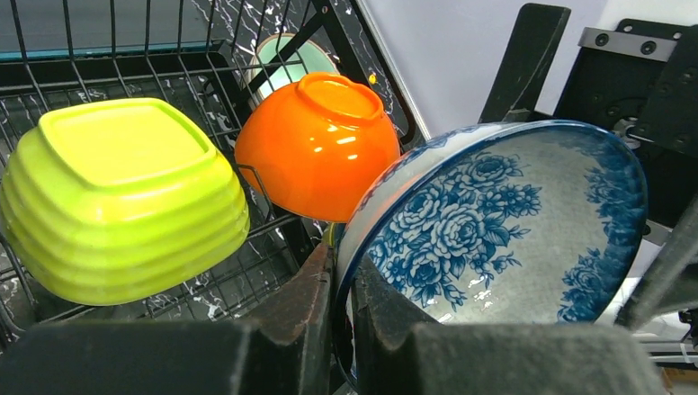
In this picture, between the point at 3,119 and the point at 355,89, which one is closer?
the point at 355,89

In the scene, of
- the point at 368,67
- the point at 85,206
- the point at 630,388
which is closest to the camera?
the point at 630,388

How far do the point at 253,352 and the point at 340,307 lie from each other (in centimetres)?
7.6

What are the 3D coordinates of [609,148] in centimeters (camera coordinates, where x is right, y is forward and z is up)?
(9.2, 13.6, 1.7)

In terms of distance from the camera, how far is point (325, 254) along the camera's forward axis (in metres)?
0.13

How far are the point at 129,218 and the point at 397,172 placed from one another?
106 mm

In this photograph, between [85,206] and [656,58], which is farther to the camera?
[656,58]

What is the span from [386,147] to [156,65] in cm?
33.6

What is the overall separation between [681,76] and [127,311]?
445 mm

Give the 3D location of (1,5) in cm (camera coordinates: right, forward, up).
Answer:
(-31.4, 35.2, 17.3)

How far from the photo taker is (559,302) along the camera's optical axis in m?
0.17

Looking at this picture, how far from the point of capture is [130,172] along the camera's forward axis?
0.16 meters

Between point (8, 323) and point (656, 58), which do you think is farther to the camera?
point (8, 323)

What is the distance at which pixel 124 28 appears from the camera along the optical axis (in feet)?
1.37

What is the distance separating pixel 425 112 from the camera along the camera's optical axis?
834mm

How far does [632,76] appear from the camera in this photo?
0.19m

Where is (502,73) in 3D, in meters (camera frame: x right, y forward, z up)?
(0.078, 0.198, 0.063)

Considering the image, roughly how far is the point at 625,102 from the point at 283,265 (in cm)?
40.1

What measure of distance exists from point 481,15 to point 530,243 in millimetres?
654

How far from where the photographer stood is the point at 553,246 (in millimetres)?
165

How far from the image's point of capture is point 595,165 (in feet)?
0.47

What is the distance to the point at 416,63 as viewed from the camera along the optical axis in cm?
81.3

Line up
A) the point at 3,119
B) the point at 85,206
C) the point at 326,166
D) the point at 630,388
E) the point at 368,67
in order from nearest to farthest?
the point at 630,388, the point at 85,206, the point at 326,166, the point at 3,119, the point at 368,67
